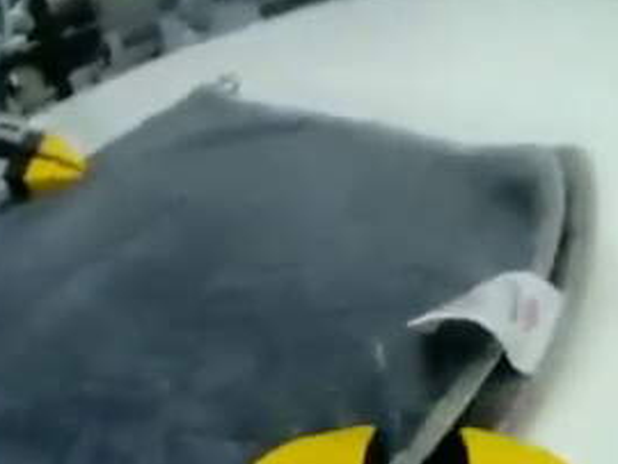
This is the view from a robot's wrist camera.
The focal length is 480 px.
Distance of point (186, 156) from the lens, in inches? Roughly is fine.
13 in
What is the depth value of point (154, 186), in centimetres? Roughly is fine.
30 cm
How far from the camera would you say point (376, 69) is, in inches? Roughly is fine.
18 in
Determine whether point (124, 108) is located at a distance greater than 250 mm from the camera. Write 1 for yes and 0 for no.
1
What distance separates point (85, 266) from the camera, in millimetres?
244 mm
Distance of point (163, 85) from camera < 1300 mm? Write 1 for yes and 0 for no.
1
